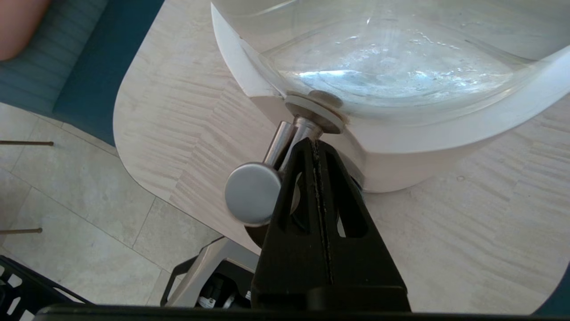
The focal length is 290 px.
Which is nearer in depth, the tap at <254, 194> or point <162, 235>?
The tap at <254, 194>
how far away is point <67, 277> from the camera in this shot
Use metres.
1.317 metres
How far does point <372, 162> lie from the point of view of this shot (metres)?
0.152 metres
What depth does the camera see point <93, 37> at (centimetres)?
91.6 centimetres
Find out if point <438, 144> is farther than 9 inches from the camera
No
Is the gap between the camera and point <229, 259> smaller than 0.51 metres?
No
